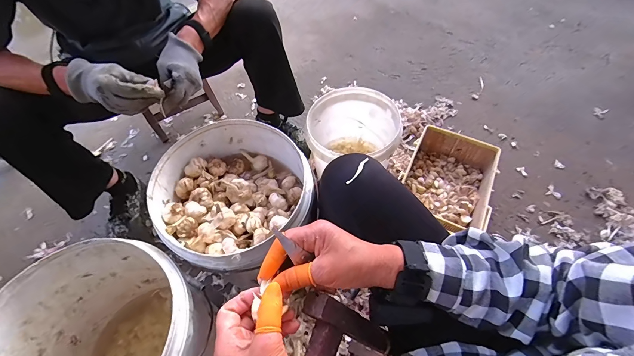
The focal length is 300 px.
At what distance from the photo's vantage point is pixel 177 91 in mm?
548

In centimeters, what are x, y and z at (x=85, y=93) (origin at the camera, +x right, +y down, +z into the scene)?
(-42.2, -15.5, 54.0)

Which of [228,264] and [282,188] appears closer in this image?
[228,264]

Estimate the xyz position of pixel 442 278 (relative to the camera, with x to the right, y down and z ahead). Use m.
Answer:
(0.131, 0.106, 0.310)

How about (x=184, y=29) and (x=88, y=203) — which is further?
(x=88, y=203)

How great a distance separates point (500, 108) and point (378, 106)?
1.853ft

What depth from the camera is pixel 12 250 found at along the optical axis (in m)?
0.867

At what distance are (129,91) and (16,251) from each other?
29.92 inches

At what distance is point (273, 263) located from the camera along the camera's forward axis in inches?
12.52

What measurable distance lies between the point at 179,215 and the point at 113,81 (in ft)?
0.857

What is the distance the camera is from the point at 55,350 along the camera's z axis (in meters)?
0.549

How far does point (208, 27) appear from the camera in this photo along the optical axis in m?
0.620

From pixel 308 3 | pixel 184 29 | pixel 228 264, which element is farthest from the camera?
pixel 308 3

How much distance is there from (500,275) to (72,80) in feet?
2.365

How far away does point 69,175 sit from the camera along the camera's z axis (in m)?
0.668

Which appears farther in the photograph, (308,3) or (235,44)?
(308,3)

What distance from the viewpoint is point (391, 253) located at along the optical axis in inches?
12.58

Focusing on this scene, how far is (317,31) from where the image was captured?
1329 mm

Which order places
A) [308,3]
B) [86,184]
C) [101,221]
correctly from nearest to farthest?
[86,184]
[101,221]
[308,3]

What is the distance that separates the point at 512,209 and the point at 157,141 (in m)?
1.202

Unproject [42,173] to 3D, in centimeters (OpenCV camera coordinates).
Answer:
(-58.4, -1.0, 62.8)

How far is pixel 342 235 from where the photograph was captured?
32.3 cm

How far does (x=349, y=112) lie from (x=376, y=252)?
673 mm
